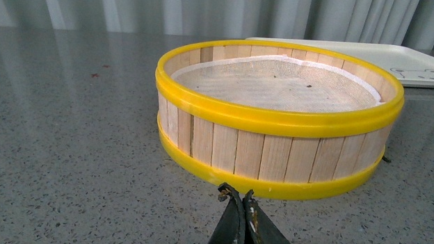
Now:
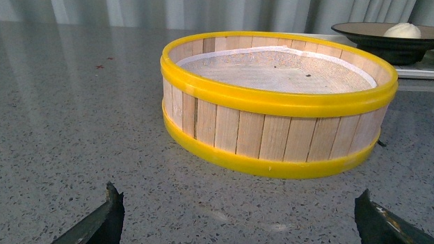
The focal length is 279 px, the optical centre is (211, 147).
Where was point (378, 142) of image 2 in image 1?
[383, 158]
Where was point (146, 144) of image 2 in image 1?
[140, 161]
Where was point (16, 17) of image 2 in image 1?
[11, 22]
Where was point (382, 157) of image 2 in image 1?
[387, 174]
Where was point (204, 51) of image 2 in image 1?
[201, 60]
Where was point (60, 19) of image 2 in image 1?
[57, 24]
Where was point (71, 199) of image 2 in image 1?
[58, 224]
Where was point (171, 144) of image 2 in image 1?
[166, 161]
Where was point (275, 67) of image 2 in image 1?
[274, 76]
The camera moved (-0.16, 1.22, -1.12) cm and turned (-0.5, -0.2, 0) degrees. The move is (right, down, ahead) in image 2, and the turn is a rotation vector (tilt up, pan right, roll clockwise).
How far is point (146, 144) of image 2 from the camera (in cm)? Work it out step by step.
In image 1: (140, 161)
Lens distortion: small
Without the rotation = (140, 161) rotated by (0.5, 0.2, 0) degrees = (141, 159)
Parallax in y = 159 - 144 = 15 px
Pixels from centre = 159 - 147 = 12 px
Depth = (focal length × move down - pixels from centre × move ahead) / parallax = (279 × 1.22 - 12 × (-1.12)) / 15 = (340.38 - (-13.44)) / 15 = 353.82 / 15 = 23.6 cm
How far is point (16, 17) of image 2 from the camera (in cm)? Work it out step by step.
In image 1: (11, 22)
Lens distortion: small
Without the rotation = (11, 22) rotated by (0.5, 0.2, 0) degrees = (12, 19)
Parallax in x = 12 - 16 = -4 px, too small to triangulate
Depth by eye ≈ 71.7 cm
